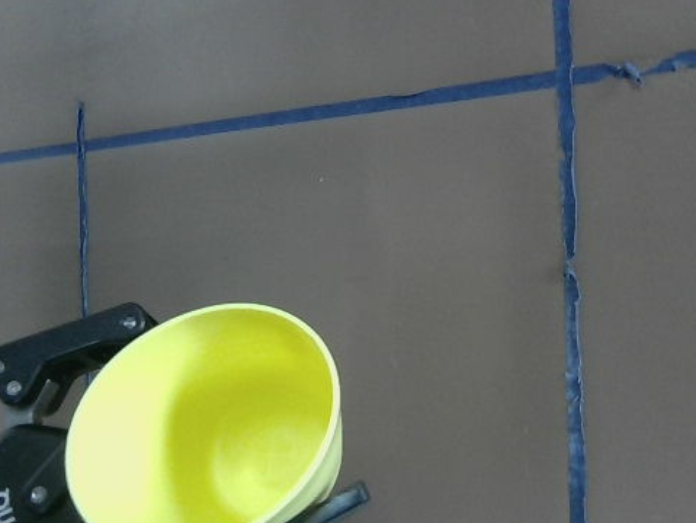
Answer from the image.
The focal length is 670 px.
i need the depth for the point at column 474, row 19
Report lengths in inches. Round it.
I'd estimate 16 in.
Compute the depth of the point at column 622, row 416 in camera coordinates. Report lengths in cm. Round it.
Looks like 36 cm.
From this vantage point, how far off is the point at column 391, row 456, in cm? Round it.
Approximately 44 cm.
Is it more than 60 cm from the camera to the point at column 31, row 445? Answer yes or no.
no
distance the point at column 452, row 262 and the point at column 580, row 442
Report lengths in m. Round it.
I get 0.13 m.
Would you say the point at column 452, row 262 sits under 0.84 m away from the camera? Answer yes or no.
yes
